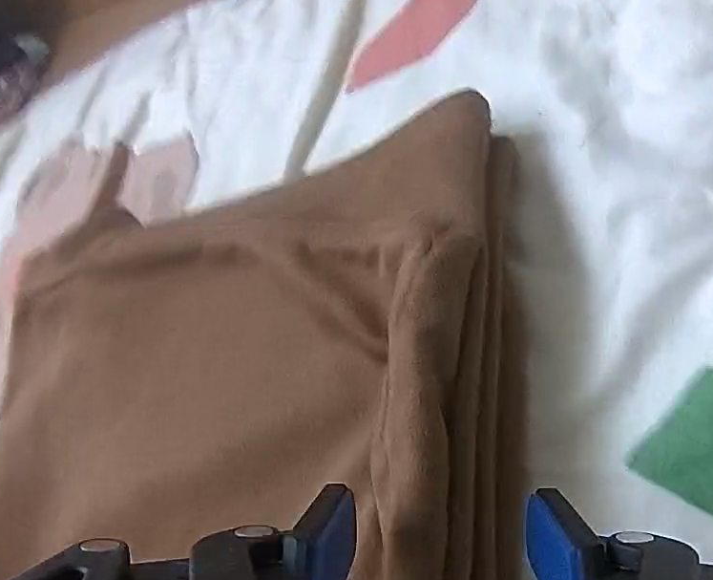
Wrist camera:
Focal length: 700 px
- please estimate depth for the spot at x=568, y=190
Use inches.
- about 9.3 in
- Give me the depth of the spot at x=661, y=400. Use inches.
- about 7.3 in
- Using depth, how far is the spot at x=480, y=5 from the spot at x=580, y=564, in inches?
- about 11.1 in
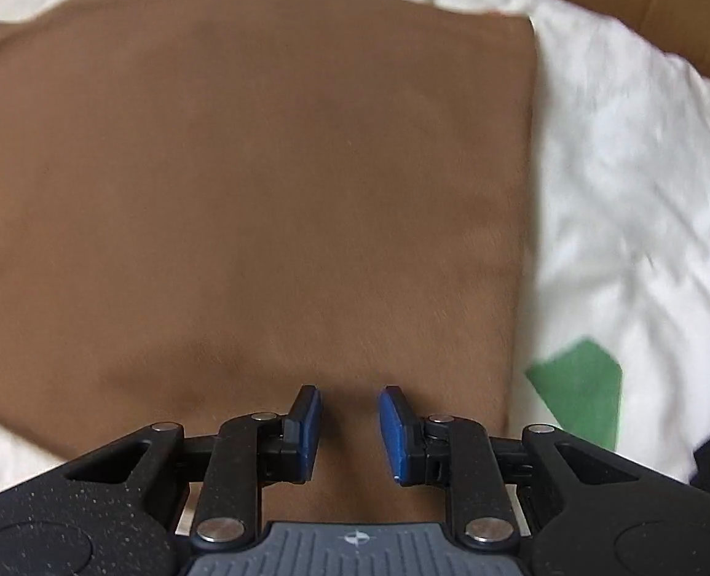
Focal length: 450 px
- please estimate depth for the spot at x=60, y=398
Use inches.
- about 6.9 in
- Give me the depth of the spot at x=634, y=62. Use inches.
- about 9.6 in
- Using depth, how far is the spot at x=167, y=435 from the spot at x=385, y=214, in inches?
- about 5.9 in
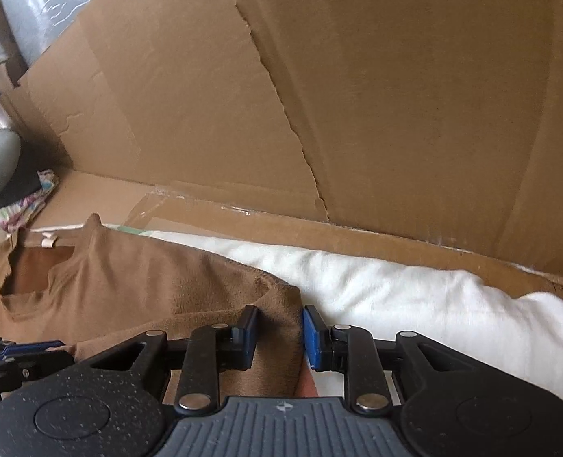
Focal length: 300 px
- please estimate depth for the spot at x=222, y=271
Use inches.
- about 6.8 in
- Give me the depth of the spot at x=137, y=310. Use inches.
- about 6.8 in
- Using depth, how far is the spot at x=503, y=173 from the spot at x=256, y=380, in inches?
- about 5.6 in
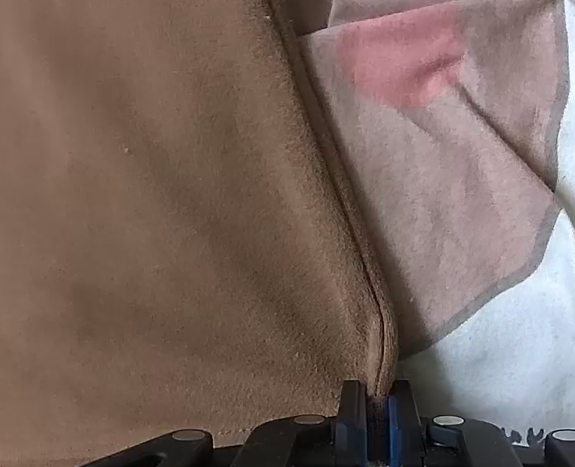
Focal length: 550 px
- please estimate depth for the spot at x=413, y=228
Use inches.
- about 6.0 in
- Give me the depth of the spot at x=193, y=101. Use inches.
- about 6.3 in
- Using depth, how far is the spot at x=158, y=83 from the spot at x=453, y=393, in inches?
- about 5.1 in
